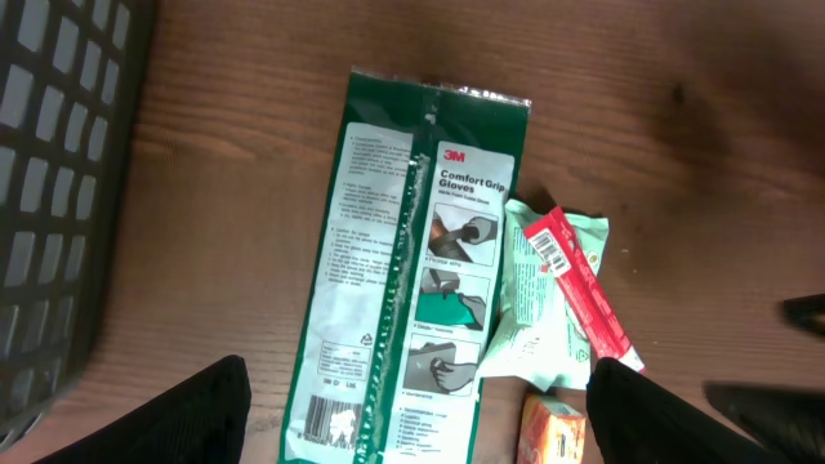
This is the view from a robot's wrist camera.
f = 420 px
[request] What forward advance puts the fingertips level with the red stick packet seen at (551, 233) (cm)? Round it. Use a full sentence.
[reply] The approach-axis offset between the TCP and the red stick packet seen at (551, 233) is 19 centimeters.
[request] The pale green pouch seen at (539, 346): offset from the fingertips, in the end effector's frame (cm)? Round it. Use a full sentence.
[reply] The TCP reaches the pale green pouch seen at (539, 346) after a tool-frame translation of 8 centimeters right, 12 centimeters down and 15 centimeters forward.
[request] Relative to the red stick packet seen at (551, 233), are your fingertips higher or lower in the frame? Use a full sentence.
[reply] The fingertips are lower in the frame.
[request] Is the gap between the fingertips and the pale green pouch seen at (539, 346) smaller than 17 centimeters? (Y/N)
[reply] N
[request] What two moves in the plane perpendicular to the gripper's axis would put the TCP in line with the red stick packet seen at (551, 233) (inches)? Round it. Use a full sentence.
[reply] In the tool frame, pointing the fingers straight at the red stick packet seen at (551, 233) calls for a shift of 4 inches right and 2 inches down.
